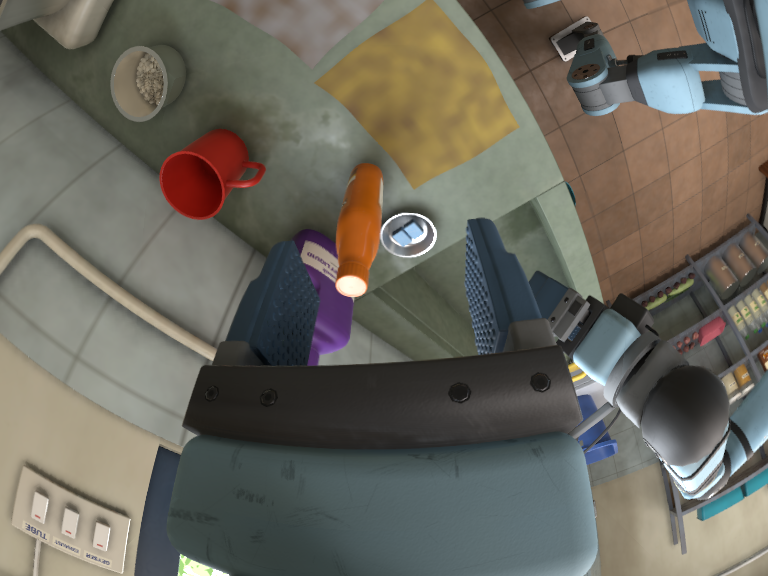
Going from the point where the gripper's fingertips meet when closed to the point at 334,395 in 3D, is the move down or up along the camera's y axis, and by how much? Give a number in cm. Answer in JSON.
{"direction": "down", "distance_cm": 3.4}

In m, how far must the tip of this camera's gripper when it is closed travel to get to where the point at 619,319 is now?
0.192

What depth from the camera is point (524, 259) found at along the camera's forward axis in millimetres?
964

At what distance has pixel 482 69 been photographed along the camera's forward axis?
374 mm

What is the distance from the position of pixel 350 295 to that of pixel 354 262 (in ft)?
0.136

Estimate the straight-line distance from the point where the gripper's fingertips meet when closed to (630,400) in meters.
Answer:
0.211

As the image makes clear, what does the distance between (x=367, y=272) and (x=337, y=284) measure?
3.9 cm

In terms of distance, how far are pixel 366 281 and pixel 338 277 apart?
0.109 ft

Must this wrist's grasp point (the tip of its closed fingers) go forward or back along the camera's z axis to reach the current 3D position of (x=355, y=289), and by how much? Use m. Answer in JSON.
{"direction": "forward", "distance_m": 0.239}

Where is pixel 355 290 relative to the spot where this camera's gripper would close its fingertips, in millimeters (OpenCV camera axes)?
(-35, 13, 240)

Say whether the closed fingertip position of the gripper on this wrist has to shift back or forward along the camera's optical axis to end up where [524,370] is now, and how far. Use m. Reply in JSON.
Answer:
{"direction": "back", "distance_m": 0.070}

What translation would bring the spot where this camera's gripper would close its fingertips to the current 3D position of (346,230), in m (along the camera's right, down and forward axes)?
(-0.048, -0.063, 0.257)

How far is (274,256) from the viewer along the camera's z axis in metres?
0.115

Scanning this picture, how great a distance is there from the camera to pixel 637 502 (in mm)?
1250

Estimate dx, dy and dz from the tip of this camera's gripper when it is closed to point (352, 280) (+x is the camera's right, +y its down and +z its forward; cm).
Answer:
(-3.7, 0.2, 22.8)

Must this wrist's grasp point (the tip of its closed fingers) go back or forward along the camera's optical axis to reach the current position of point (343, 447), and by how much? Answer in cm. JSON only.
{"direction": "back", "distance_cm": 7.3}

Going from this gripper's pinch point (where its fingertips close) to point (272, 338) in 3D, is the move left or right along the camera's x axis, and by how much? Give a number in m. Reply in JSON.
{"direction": "left", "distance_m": 0.037}

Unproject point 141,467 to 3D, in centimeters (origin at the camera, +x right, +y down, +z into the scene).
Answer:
(-33.9, 25.1, 28.6)

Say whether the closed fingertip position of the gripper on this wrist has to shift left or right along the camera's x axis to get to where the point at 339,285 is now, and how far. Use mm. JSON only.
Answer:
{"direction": "left", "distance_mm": 53}

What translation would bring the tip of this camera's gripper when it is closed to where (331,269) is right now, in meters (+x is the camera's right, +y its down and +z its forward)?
(-0.100, -0.025, 0.448)
